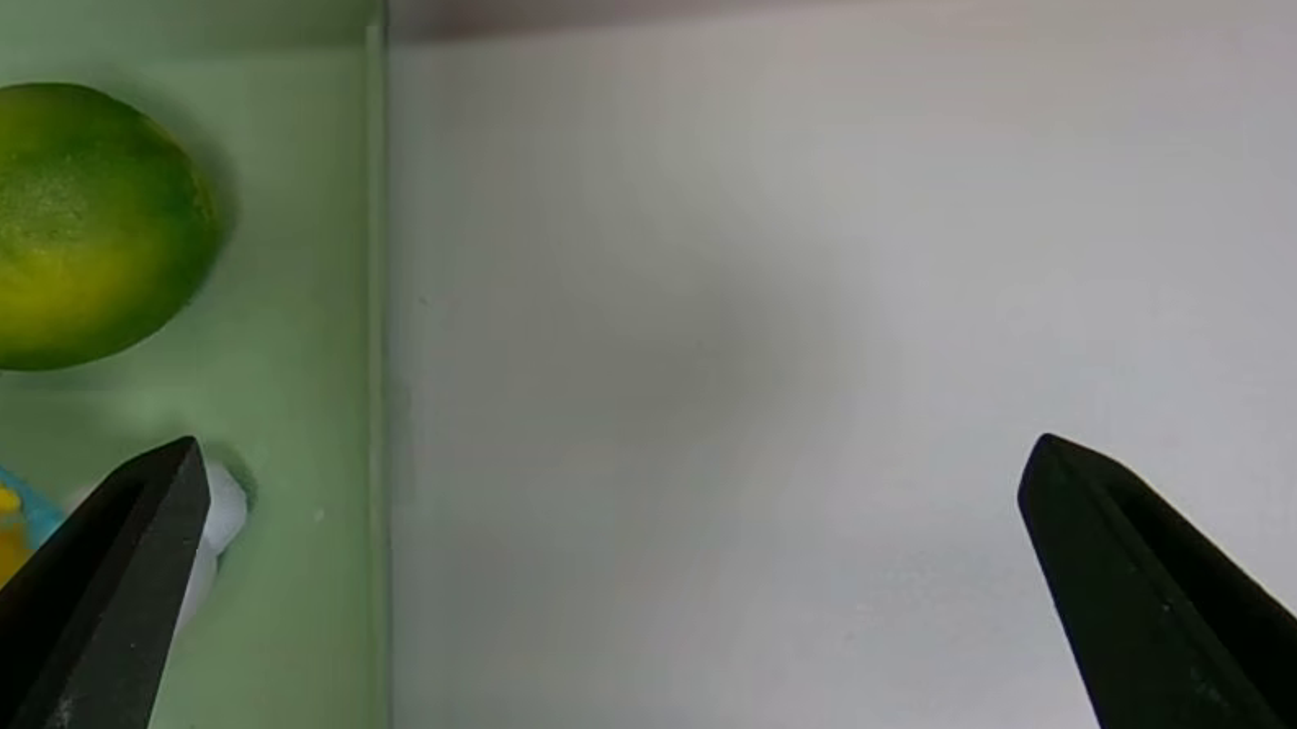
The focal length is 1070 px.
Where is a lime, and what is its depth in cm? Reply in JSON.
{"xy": [30, 224], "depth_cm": 23.1}
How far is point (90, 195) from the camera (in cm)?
23.4
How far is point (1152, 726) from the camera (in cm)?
9.6
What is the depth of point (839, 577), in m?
0.256
